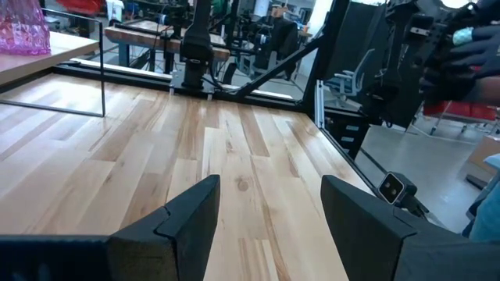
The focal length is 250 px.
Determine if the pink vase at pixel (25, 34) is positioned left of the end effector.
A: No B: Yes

B

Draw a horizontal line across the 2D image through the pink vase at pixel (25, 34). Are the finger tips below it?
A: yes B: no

A

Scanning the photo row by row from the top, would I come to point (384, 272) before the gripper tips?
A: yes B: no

B

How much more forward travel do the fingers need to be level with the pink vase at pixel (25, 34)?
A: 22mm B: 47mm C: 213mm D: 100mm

C

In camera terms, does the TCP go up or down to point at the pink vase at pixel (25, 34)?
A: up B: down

A

